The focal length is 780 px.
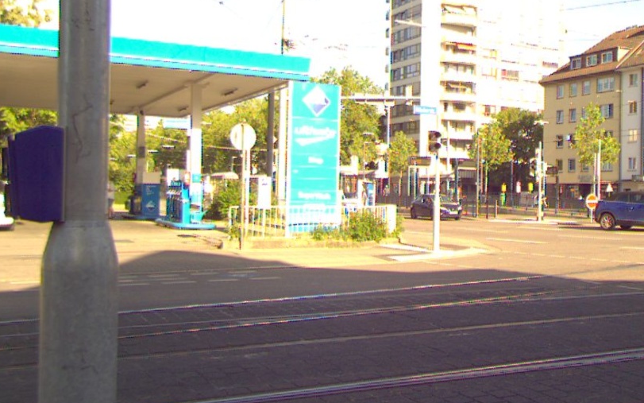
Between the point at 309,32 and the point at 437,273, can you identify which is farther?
the point at 309,32

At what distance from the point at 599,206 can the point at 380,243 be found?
15.5 m

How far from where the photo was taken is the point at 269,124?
113 ft

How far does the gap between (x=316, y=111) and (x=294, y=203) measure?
7.63ft

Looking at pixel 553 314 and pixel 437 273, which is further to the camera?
pixel 437 273

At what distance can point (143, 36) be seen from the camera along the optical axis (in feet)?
73.7

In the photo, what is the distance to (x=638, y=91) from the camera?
75179 millimetres

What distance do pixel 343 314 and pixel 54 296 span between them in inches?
162

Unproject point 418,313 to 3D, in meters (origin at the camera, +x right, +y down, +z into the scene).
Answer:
(1.04, 1.15, 8.25)

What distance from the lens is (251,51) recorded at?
23726 mm

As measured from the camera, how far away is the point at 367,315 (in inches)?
322

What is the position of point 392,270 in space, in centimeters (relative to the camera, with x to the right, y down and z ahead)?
(119, 110, 1298)

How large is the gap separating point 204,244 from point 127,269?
3725 millimetres

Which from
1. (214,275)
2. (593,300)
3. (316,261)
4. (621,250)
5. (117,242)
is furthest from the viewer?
(117,242)

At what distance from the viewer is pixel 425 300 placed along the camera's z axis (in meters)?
9.37

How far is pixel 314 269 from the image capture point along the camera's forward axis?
13.7 metres

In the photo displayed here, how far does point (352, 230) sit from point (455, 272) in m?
7.12

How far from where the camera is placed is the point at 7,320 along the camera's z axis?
8.03 m

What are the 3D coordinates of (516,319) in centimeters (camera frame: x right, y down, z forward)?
(200, 117, 788)

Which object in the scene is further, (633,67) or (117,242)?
(633,67)

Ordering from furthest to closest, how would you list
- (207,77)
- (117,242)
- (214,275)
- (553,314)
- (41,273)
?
(207,77)
(117,242)
(41,273)
(214,275)
(553,314)

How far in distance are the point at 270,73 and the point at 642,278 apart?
15850 mm

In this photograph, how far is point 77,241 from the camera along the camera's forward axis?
727 inches
